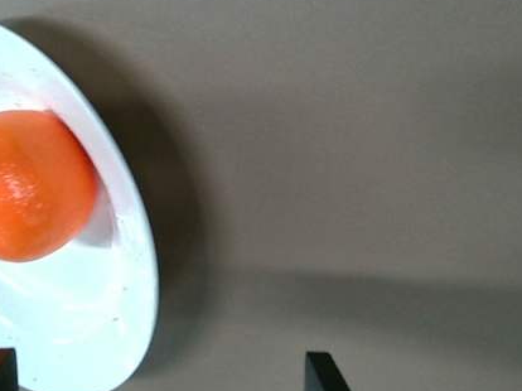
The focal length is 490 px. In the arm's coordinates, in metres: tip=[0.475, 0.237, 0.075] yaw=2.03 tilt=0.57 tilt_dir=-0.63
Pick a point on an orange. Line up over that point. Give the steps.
Orange: pixel (15, 179)
Where the gripper would land: (257, 256)
Error right in the image ≈ -0.095 m
Error up in the image ≈ 0.040 m
Image right, in the arm's axes = (cos(yaw), sin(yaw)) = (cos(2.03), sin(2.03)) = (-0.443, 0.896)
Image up, in the arm's axes = (-sin(yaw), cos(yaw)) = (-0.896, -0.443)
Move = error right * image right + error up * image up = -0.095 * (-0.443, 0.896) + 0.040 * (-0.896, -0.443) = (0.006, -0.103) m
Target = tip + move = (0.475, 0.237) + (0.006, -0.103) = (0.481, 0.134) m
Length of the move = sqrt(0.006^2 + (-0.103)^2) = 0.103 m
Already lined up (within 0.02 m)? 0.103 >= 0.02, so no
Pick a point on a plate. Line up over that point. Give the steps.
Plate: pixel (75, 309)
Where the gripper would land: (257, 256)
Error right in the image ≈ -0.112 m
Error up in the image ≈ -0.061 m
Image right, in the arm's axes = (cos(yaw), sin(yaw)) = (cos(2.03), sin(2.03)) = (-0.443, 0.896)
Image up, in the arm's axes = (-sin(yaw), cos(yaw)) = (-0.896, -0.443)
Move = error right * image right + error up * image up = -0.112 * (-0.443, 0.896) + (-0.061) * (-0.896, -0.443) = (0.104, -0.073) m
Target = tip + move = (0.475, 0.237) + (0.104, -0.073) = (0.579, 0.164) m
Length of the move = sqrt(0.104^2 + (-0.073)^2) = 0.127 m
Already lined up (within 0.02 m)? 0.127 >= 0.02, so no
